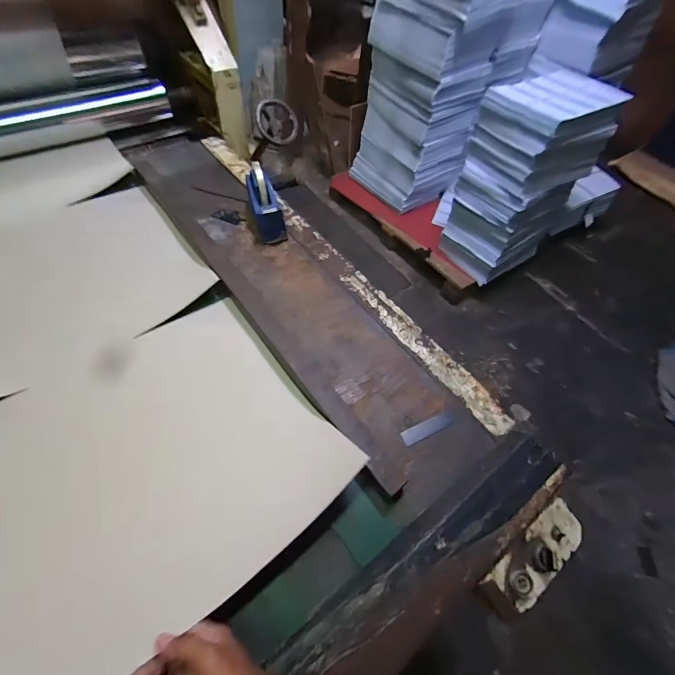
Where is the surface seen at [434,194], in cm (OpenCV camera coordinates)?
(60.6, -89.1, 216.9)

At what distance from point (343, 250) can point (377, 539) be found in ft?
6.60

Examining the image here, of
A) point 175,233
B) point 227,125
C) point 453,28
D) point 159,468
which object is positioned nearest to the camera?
point 159,468

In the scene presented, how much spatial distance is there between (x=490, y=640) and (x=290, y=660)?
98.2 centimetres

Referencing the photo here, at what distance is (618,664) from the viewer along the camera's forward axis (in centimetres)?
128.9

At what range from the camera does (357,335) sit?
0.67m

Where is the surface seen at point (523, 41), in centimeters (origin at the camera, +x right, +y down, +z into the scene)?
(88.0, -140.3, 165.3)

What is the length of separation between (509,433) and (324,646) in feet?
1.32

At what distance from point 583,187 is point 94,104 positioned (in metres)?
2.38

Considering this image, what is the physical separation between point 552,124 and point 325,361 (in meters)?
1.22

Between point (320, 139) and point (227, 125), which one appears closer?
point (227, 125)

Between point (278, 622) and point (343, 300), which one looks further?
point (343, 300)

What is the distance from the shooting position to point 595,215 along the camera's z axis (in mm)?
2019

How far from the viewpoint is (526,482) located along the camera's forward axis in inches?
20.09

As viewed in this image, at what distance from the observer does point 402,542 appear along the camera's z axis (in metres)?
0.46

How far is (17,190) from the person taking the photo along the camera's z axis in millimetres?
826

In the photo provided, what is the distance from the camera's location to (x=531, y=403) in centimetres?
159.1

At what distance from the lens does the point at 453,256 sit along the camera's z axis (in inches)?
69.84

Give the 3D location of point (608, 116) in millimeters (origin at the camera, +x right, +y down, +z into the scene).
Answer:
(979, -798, 1260)

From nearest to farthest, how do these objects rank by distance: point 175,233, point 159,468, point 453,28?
point 159,468
point 175,233
point 453,28

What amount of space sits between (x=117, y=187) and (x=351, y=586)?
0.99 meters

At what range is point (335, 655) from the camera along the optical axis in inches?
15.29
